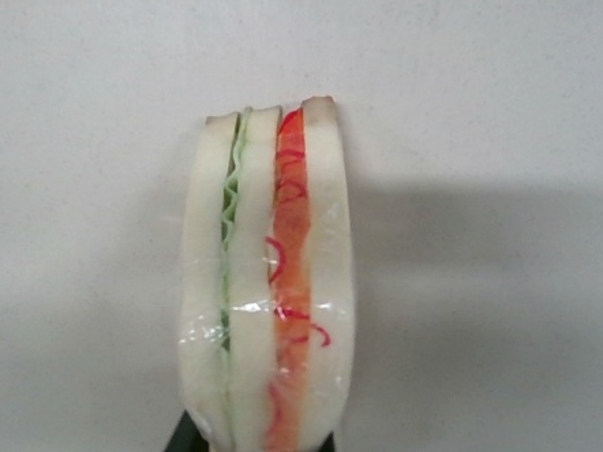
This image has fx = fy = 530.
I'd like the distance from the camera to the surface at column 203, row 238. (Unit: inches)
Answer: 5.9 inches
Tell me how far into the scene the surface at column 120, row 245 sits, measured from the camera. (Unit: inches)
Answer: 8.1 inches
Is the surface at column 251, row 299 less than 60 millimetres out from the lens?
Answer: no
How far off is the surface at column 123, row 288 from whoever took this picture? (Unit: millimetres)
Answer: 209 millimetres
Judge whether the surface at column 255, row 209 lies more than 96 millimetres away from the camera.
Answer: yes
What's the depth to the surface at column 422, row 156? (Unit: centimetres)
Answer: 19.5 centimetres
